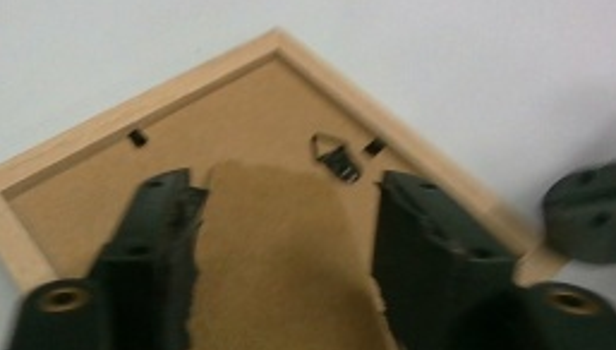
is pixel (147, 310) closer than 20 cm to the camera yes
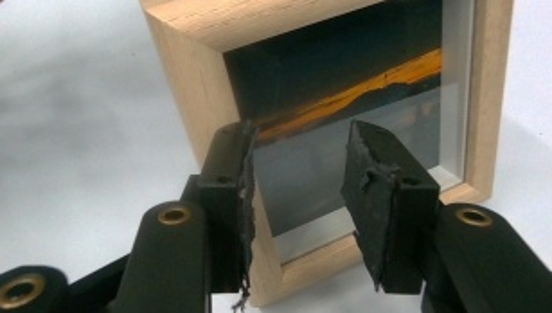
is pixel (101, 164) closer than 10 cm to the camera no
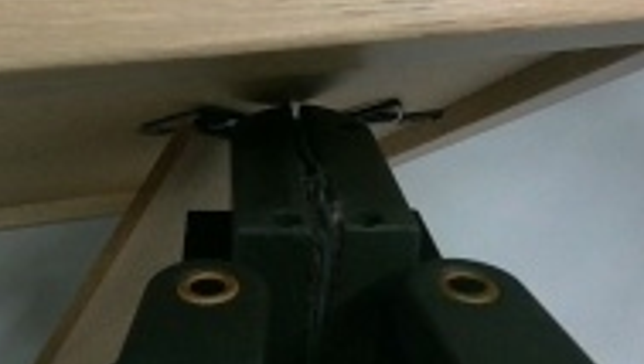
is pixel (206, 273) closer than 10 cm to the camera yes
